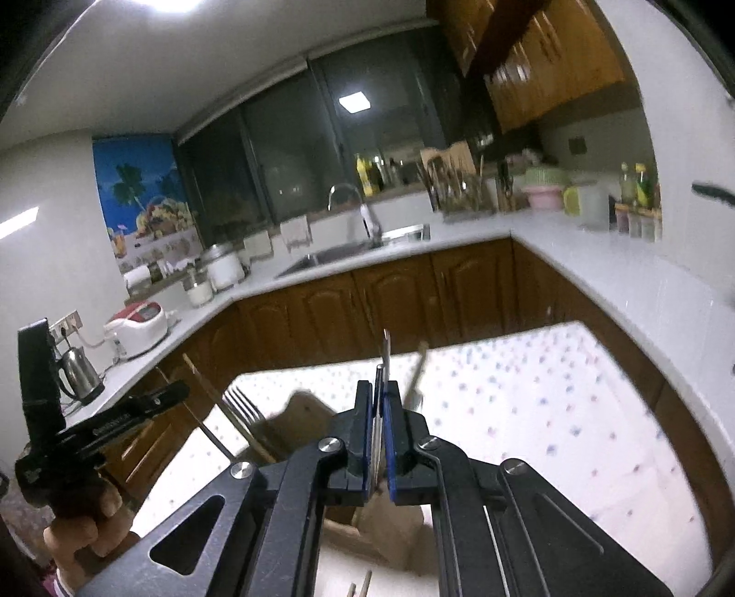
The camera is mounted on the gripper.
[request] What's the depth of the point at x=521, y=315 in this frame, in mm? Roughly is fine.
[reply] About 1150 mm
[request] How much depth separates the point at x=473, y=398 from the point at x=544, y=230, in mm? Roughly is fine.
[reply] About 484 mm
[request] How far is the point at x=605, y=255 from me, looking through this camera, in mm? Roughly is fine.
[reply] About 534 mm
